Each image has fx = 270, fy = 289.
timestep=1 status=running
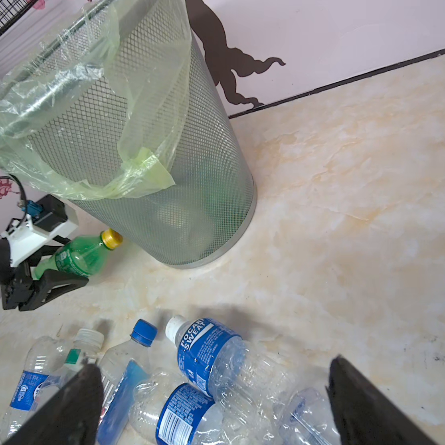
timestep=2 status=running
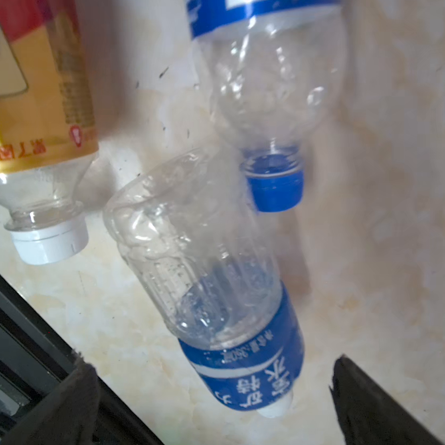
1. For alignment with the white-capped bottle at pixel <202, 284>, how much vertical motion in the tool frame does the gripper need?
up by 1.6 centimeters
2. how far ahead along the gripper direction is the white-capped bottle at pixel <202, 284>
2.6 centimeters
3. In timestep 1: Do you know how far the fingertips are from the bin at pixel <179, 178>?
21.6 centimeters
